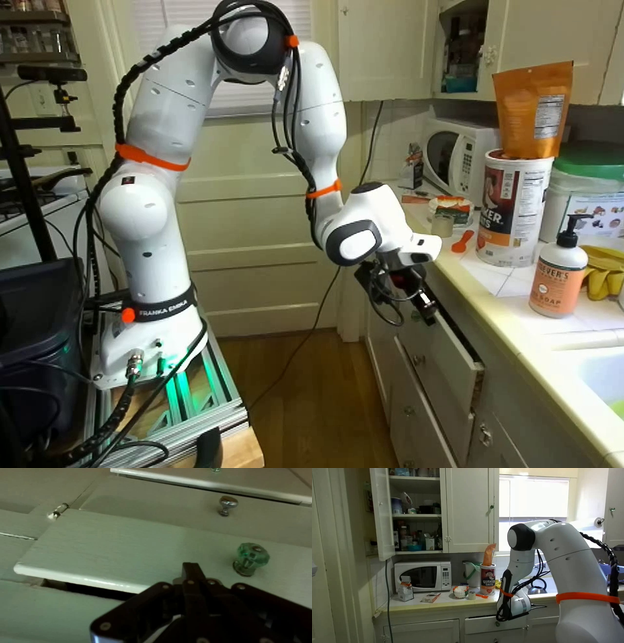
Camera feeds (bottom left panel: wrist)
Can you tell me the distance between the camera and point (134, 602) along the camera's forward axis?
0.338 feet

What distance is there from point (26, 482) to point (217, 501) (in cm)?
36.1

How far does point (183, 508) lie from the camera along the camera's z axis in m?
0.306

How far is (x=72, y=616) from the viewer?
168mm

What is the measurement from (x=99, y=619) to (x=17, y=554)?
0.191 meters

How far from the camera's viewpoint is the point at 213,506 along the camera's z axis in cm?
32.3

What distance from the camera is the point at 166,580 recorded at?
168mm

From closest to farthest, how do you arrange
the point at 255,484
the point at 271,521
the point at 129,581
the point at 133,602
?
the point at 133,602 < the point at 129,581 < the point at 271,521 < the point at 255,484

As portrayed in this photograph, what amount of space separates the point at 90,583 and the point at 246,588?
128 millimetres

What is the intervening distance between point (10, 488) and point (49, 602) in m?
0.267

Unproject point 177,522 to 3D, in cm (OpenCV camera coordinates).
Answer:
(3.4, -5.3, 27.8)

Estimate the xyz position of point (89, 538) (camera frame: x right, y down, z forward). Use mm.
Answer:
(-74, -20, 198)

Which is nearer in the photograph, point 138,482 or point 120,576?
point 120,576

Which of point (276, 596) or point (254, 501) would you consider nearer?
point (276, 596)

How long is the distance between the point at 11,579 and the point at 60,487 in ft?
0.699

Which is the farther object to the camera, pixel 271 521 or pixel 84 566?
pixel 271 521

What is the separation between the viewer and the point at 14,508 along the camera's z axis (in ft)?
0.929

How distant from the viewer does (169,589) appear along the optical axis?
11.8 cm

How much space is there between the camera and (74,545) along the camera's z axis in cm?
18.8

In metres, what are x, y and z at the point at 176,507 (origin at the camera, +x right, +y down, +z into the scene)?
(0.034, -0.083, 0.306)

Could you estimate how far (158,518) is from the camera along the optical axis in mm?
283

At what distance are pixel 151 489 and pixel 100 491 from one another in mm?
96

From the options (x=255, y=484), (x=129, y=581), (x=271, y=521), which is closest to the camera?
(x=129, y=581)
